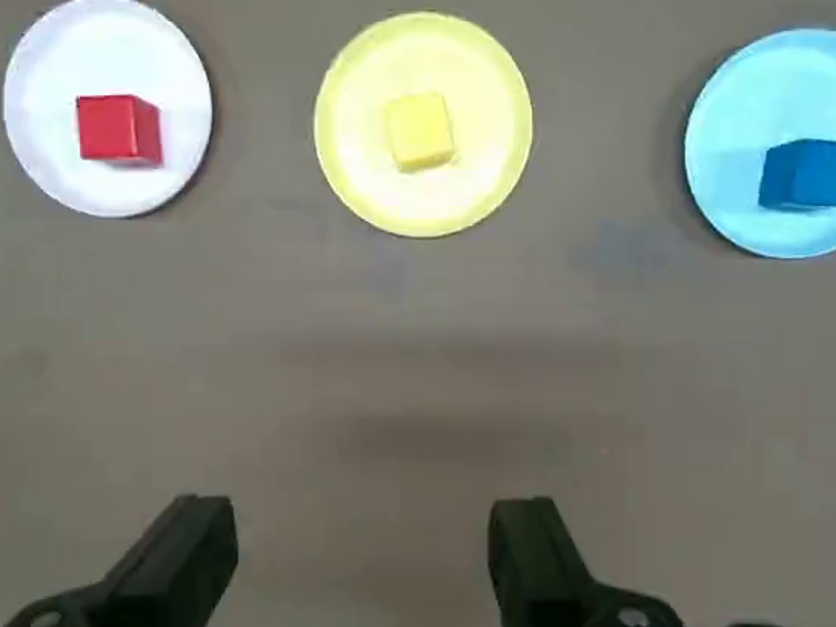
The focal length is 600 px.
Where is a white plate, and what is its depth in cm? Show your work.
Position in the image: (97, 46)
Opposite edges: (3, 106), (211, 106)
Apparent size = 211 − 3 = 208 px
True size ≈ 18.6 cm
Distance = focal length × true size ÷ apparent size = 600 × 18.6 ÷ 208 = 53.7 cm
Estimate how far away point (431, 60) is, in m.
0.506
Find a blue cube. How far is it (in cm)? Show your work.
Position in the image: (807, 174)
Opposite edges: (811, 140), (811, 208)
Apparent size = 208 − 140 = 68 px
True size ≈ 5.3 cm
Distance = focal length × true size ÷ apparent size = 600 × 5.3 ÷ 68 = 46.8 cm
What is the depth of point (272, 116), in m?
0.522
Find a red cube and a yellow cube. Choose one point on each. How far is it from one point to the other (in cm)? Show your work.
Red cube: at (117, 125), depth ≈ 48.2 cm
Yellow cube: at (418, 123), depth ≈ 49.5 cm
Difference in the image plane ≈ 24.6 cm
Depth difference = 49.5 − 48.2 = 1.3 cm
Distance = √(difference in the image plane² + depth difference²) = √(24.6² + 1.3²) = 24.6 cm
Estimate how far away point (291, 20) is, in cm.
51.1
